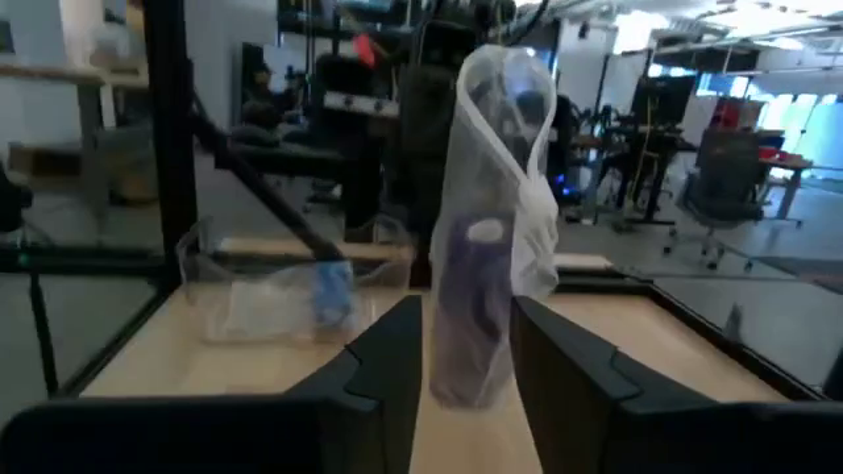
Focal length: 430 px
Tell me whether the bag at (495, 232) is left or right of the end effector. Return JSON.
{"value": "right"}
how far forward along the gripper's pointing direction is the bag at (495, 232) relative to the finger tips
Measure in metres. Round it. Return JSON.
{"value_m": 0.04}
